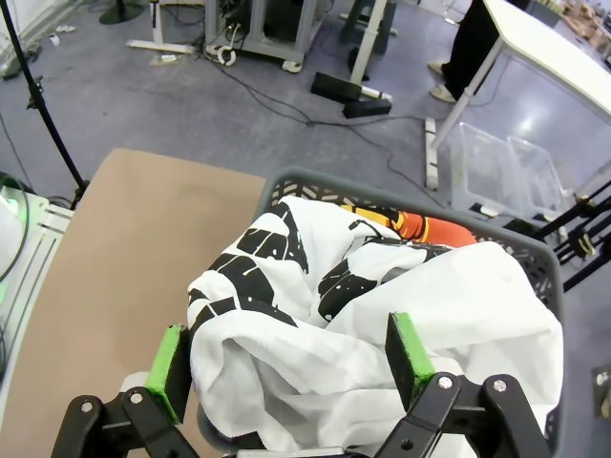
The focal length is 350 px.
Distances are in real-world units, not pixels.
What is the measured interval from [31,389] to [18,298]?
0.243m

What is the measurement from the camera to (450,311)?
136mm

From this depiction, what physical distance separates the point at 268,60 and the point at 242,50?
0.617 ft

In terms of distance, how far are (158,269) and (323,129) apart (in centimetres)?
148.0

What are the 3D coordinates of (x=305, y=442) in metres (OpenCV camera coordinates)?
(0.000, 0.098, 0.147)

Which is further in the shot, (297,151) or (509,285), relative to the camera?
(297,151)

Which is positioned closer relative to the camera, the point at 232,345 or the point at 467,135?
the point at 232,345

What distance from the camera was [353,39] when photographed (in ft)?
7.117

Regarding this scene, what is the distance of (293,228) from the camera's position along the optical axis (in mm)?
219

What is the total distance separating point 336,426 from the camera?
14.4cm

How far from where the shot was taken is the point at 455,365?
0.457 ft

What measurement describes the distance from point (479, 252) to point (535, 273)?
0.220 m

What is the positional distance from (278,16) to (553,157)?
2.178 m

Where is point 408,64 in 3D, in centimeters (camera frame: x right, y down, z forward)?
(72.6, -122.8, 217.2)

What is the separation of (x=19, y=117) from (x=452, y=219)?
88.61 inches

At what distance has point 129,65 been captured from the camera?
1725mm

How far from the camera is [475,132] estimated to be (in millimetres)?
1703

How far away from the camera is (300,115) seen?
1.712 m

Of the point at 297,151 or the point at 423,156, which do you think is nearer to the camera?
the point at 297,151

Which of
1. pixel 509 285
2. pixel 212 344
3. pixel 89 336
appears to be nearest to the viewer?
pixel 212 344

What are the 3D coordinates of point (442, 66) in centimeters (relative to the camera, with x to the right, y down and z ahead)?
(98.1, -122.9, 214.2)

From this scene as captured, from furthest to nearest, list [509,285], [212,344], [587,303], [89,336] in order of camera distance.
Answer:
1. [587,303]
2. [89,336]
3. [509,285]
4. [212,344]

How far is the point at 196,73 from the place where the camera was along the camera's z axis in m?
1.747
